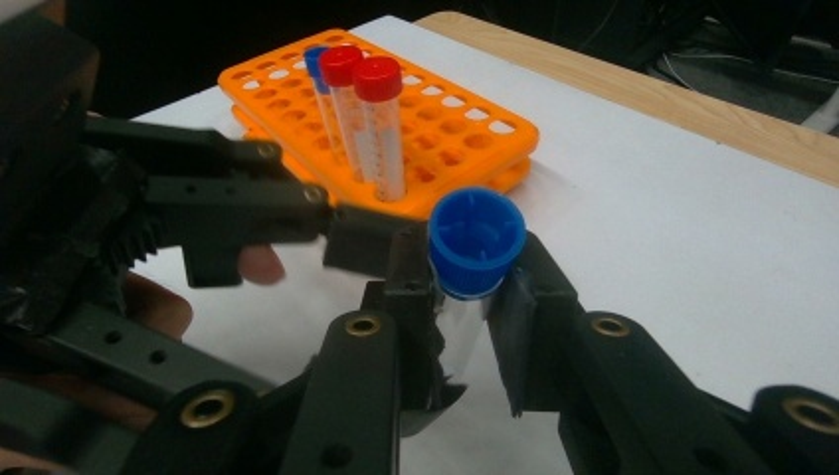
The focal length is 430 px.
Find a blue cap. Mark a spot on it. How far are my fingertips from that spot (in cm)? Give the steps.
Where the fingertips would meet: at (452, 262), depth ≈ 11.2 cm
Blue cap: at (475, 224), depth ≈ 9.1 cm
Forward = object depth − fingertip depth = 9.1 − 11.2 = -2.1 cm
Right of the fingertips ≈ 0.3 cm
Down from the fingertips ≈ -0.9 cm
Straight-line distance = √(forward² + right² + down²) = √((-2.1)² + 0.3² + (-0.9)²) = 2.3 cm
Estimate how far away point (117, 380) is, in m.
0.087
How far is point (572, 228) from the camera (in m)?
0.271
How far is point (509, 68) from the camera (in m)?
0.417
